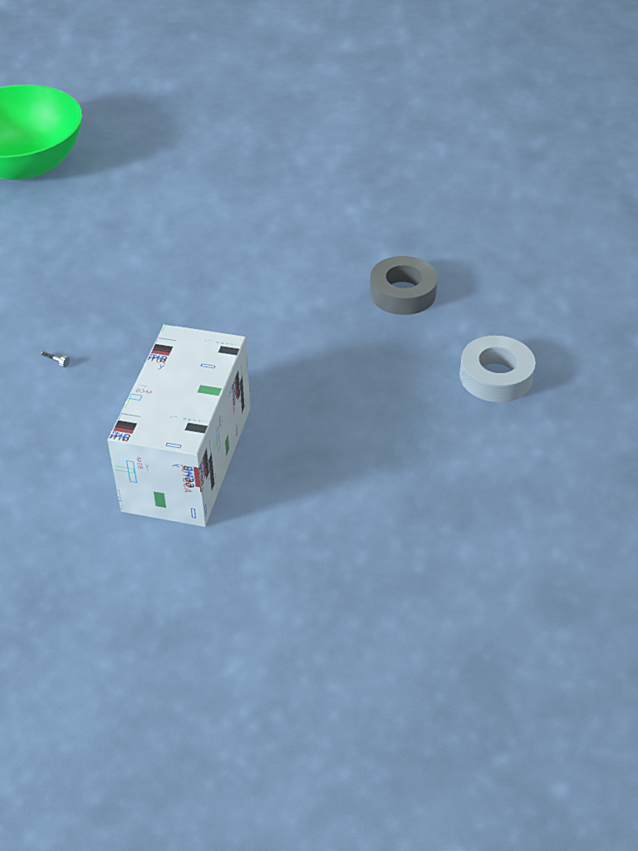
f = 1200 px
Query: What is the depth value of the box at (181, 425)? Answer in a sentence.
Result: I'd estimate 84.7 cm.
Query: How much distance separates the camera from pixel (443, 472)? Answer in a sentence.
Result: It's roughly 92.1 cm from the lens.
Query: Check: the bolt at (61, 360) nearer than 180 cm to camera? True or false?
Result: true
Query: State how much farther from the camera pixel (395, 280) is than pixel (213, 450). Tell me briefly.
Result: By about 20.7 cm.
